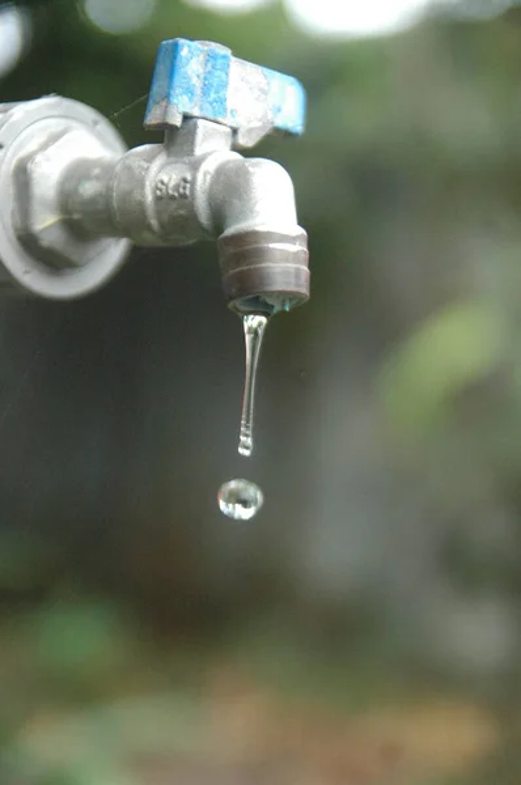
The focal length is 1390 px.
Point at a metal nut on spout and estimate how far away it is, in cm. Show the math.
Position in the image: (265, 270)
Endpoints: (220, 263), (309, 276)
Apparent size = sqrt((309 - 220)**2 + (276 - 263)**2) = 90 px
Physical size ~ 1.8 cm
Depth = focal length * physical size / apparent size = 1390 * 1.8 / 90 = 27.8 cm
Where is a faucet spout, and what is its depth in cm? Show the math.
Position in the image: (258, 236)
Endpoints: (240, 156), (274, 312)
Apparent size = sqrt((274 - 240)**2 + (312 - 156)**2) = 160 px
Physical size ~ 3.2 cm
Depth = focal length * physical size / apparent size = 1390 * 3.2 / 160 = 27.8 cm
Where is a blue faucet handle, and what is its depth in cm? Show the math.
Position in the image: (223, 92)
Endpoints: (153, 75), (304, 113)
Apparent size = sqrt((304 - 153)**2 + (113 - 75)**2) = 156 px
Physical size ~ 3.3 cm
Depth = focal length * physical size / apparent size = 1390 * 3.3 / 156 = 29.4 cm
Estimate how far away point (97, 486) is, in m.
0.379
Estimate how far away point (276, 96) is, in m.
0.310
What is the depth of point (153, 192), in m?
0.294
